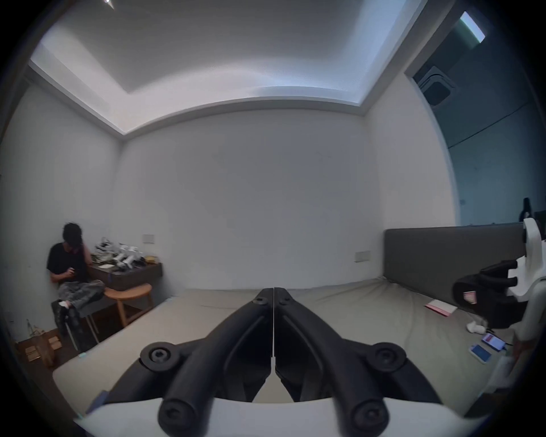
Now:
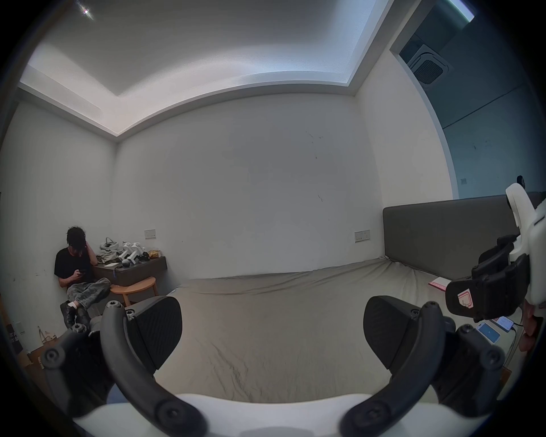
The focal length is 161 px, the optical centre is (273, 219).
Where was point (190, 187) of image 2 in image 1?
[194, 196]
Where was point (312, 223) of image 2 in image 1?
[315, 242]
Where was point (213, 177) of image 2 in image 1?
[219, 187]
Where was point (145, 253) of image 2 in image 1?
[142, 259]
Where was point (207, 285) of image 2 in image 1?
[205, 297]
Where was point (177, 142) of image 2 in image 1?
[184, 148]
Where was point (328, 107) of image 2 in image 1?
[337, 126]
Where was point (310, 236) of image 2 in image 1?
[311, 254]
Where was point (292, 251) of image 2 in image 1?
[293, 268]
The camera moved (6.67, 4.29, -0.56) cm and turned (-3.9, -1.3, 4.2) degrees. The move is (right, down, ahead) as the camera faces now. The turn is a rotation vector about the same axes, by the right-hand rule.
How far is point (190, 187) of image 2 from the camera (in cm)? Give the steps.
Match in image 1: (194, 196)
Lens distortion: too large to triangulate
Estimated depth ≈ 142.7 cm
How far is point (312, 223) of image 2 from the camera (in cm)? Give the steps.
Match in image 1: (315, 242)
Lens distortion: small
Without the rotation = (315, 242) rotated by (3.9, 1.3, -4.2) degrees = (320, 228)
Disparity in x = 320 − 312 = 8 px, too small to triangulate
Estimated depth ≈ 141.5 cm
